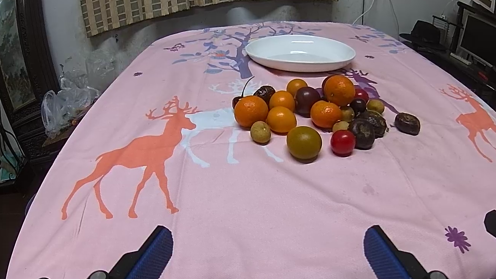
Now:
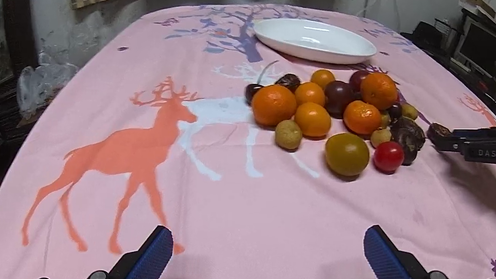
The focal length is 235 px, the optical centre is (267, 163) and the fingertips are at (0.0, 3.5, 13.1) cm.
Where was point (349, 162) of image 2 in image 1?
[303, 148]
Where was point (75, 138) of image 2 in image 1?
[102, 146]
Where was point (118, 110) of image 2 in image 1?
[136, 124]
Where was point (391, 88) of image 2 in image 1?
[348, 87]
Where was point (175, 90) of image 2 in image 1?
[180, 106]
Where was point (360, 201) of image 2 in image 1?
[315, 178]
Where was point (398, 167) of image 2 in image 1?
[352, 150]
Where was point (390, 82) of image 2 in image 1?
[347, 82]
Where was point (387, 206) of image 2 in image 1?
[339, 181]
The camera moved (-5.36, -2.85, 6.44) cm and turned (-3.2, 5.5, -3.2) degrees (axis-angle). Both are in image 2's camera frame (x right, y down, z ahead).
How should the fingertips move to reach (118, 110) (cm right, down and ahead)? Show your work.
In image 1: (136, 124)
Lens distortion: too large to triangulate
Estimated depth ≈ 24.3 cm
Right of the camera ≈ -18.4 cm
Down from the camera ≈ -6.5 cm
Offset = (right, down, depth) - fingertips = (-18.4, -6.5, 24.3) - (0.0, 3.5, 13.1) = (-18.4, -10.0, 11.2) cm
Between the fingers? no
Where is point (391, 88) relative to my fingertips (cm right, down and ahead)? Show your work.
In image 1: (348, 87)
Lens distortion: too large to triangulate
Estimated depth ≈ 22.8 cm
Right of the camera ≈ 14.0 cm
Down from the camera ≈ -8.4 cm
Offset = (right, down, depth) - fingertips = (14.0, -8.4, 22.8) - (0.0, 3.5, 13.1) = (14.0, -11.9, 9.7) cm
Between the fingers? no
